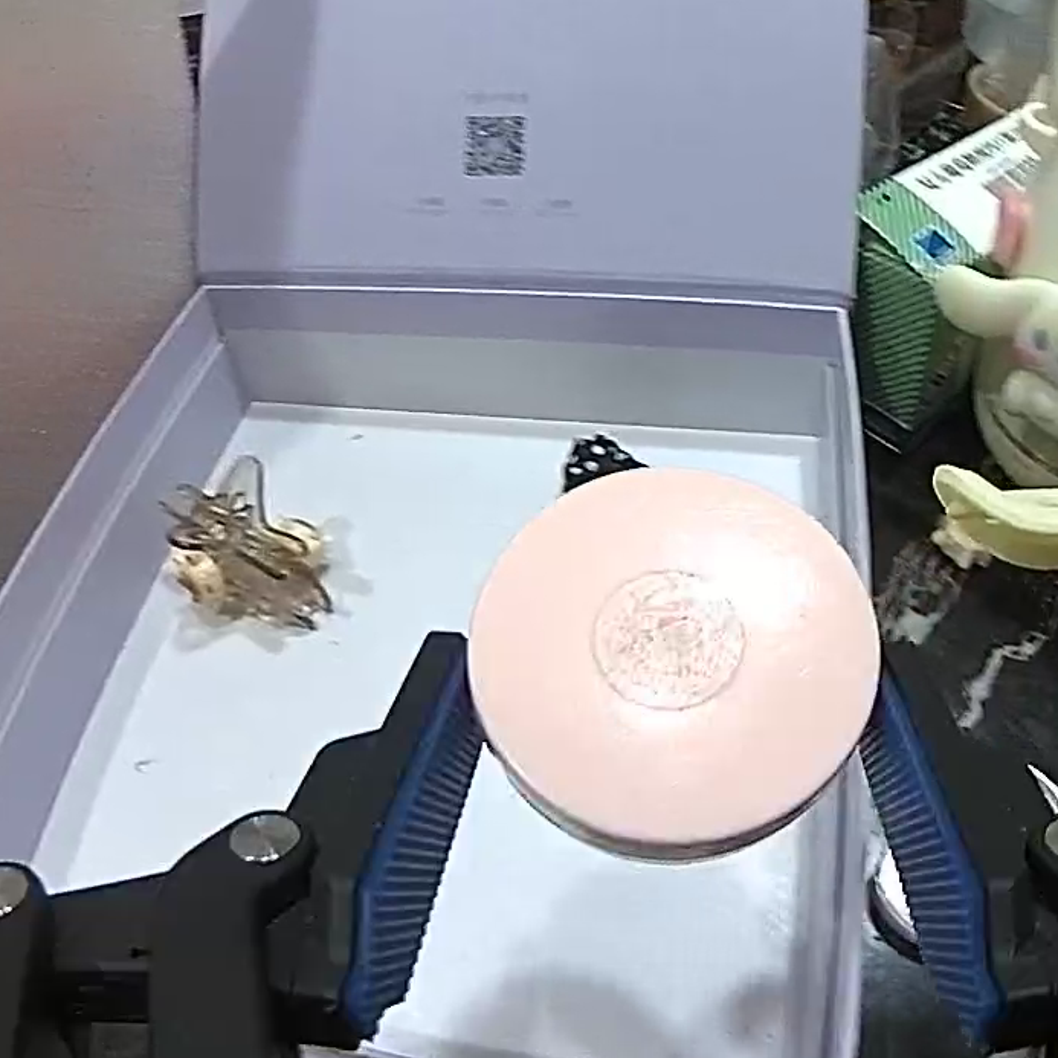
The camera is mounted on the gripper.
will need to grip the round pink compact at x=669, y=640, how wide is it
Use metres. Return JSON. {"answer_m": 0.049}
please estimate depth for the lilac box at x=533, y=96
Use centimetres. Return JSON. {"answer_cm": 27.6}
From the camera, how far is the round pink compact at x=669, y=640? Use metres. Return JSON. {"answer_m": 0.110}
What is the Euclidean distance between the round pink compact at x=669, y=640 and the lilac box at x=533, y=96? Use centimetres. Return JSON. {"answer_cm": 21.2}
